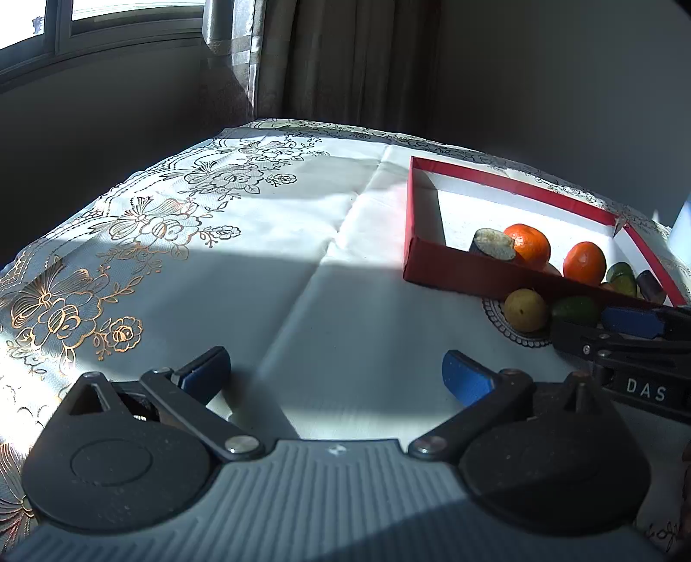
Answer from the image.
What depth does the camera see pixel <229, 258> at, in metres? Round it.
about 0.22 m
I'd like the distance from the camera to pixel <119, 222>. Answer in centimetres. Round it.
about 25 cm
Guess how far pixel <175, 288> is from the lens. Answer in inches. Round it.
about 8 in
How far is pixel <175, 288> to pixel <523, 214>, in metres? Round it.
about 0.36 m
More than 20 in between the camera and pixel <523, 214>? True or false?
false
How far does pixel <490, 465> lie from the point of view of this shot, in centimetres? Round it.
about 5 cm
